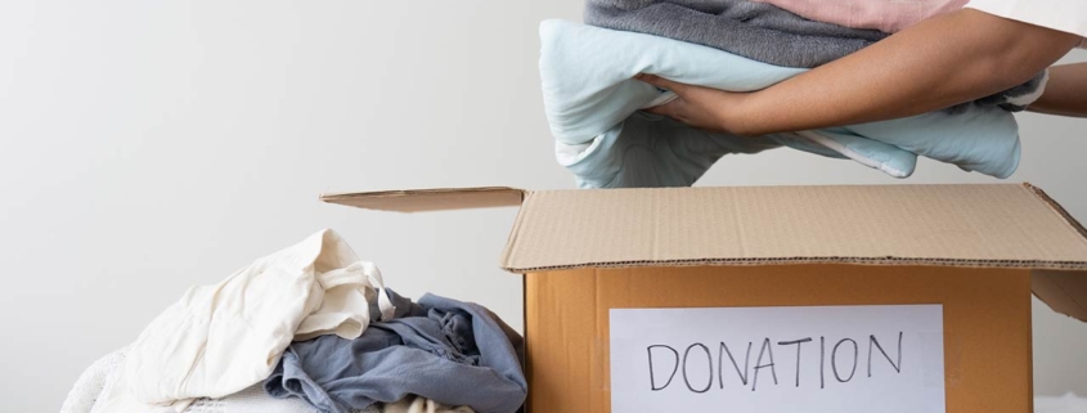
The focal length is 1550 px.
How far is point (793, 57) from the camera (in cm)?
139.1
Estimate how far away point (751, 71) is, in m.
1.40
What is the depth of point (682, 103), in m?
1.47
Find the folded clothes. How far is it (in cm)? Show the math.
Location: (614, 98)
Edge pixels: (544, 90), (1019, 152)
Size in the image = sqrt((1019 - 544)**2 + (152 - 90)**2) = 479 px
True size ~ 43.8 cm
Distance from the camera = focal length * true size / size in the image = 1550 * 43.8 / 479 = 141.7 cm
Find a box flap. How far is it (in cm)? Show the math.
Location: (429, 200)
Edge pixels: (320, 200), (521, 197)
Size in the image = sqrt((521 - 320)**2 + (200 - 197)**2) = 201 px
True size ~ 18.2 cm
Distance from the camera = focal length * true size / size in the image = 1550 * 18.2 / 201 = 140.3 cm
